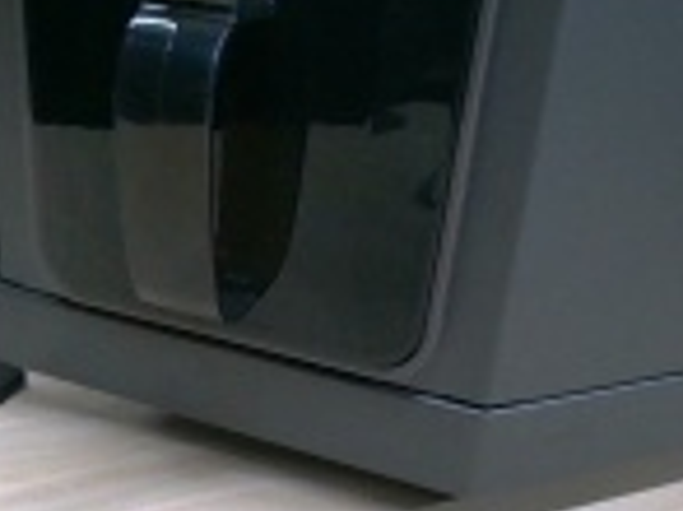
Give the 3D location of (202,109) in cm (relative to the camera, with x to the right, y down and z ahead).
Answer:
(-2.3, -2.3, 16.7)

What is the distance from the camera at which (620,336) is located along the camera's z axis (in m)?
0.210

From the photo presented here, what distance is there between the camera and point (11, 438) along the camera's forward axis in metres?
0.238

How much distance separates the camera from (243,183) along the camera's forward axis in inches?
7.19

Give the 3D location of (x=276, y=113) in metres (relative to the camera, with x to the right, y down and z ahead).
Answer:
(-0.012, -0.025, 0.184)

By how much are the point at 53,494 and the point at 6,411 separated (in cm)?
3.8

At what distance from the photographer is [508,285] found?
191mm

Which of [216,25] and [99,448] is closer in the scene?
[216,25]

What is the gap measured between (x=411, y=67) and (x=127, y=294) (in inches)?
3.16

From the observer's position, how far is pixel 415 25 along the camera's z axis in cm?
17.8

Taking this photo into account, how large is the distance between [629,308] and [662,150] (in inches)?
1.32

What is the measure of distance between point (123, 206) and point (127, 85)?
0.072 feet

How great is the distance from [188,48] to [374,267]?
5.6cm

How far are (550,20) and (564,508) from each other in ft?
0.380

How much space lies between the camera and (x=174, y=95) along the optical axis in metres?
0.168

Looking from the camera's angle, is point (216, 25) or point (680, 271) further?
point (680, 271)

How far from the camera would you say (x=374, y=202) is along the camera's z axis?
19.2cm

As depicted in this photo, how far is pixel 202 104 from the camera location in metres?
0.167

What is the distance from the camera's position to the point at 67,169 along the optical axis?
211 mm

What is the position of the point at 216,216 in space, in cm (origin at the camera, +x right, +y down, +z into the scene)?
(-2.2, -0.7, 17.7)
